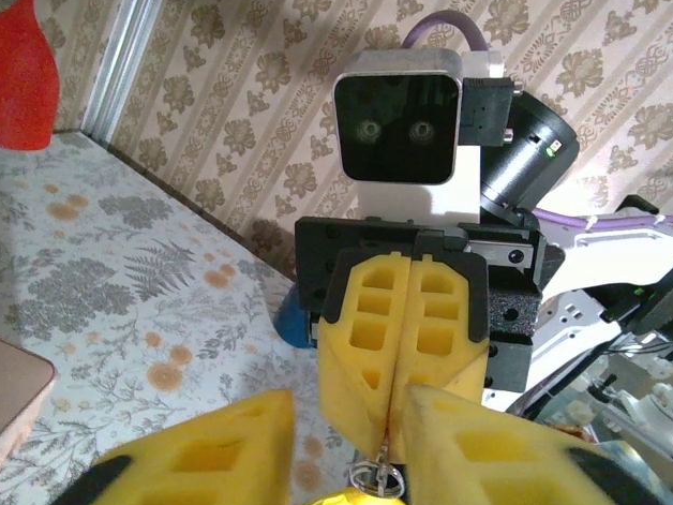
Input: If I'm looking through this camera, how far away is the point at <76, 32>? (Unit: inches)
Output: 26.6 inches.
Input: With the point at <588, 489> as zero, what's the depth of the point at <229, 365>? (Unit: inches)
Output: 19.7 inches.
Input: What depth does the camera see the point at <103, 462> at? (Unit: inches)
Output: 2.5 inches.
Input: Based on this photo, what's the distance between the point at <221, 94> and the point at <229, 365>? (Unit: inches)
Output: 19.6 inches.
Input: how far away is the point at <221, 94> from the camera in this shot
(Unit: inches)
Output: 30.4 inches.
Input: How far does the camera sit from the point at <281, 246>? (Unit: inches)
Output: 33.4 inches.
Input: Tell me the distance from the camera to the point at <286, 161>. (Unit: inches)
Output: 31.0 inches.
